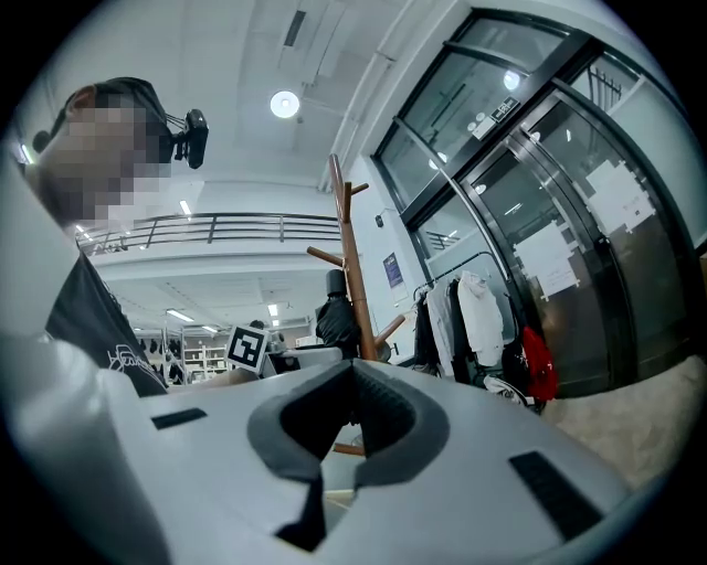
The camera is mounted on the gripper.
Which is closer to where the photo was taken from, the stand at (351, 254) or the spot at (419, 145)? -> the stand at (351, 254)
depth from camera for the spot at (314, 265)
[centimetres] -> roughly 262.4 cm
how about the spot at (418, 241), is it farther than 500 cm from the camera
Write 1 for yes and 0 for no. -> 0
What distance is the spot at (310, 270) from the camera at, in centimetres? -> roughly 261.4 cm
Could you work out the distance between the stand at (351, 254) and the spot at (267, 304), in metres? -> roughly 3.786 m
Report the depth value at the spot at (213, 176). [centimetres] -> roughly 258.9 cm
